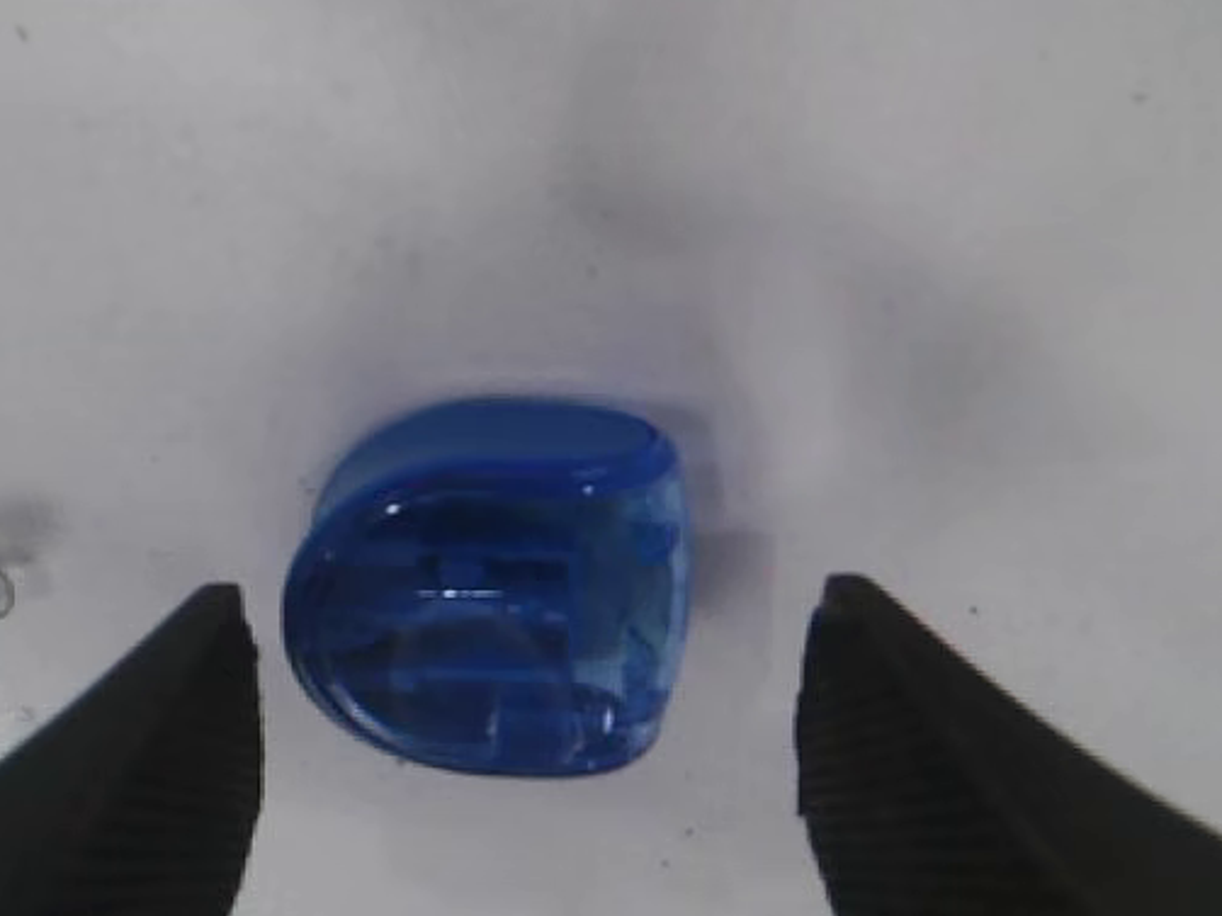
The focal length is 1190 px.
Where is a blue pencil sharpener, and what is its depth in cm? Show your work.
Position in the image: (491, 586)
Edges: (285, 586), (688, 586)
Apparent size = 688 - 285 = 403 px
Actual size ~ 4.1 cm
Depth = focal length * actual size / apparent size = 1190 * 4.1 / 403 = 12.1 cm
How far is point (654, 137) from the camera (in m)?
0.118
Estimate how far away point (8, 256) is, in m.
0.123
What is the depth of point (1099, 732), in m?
0.140
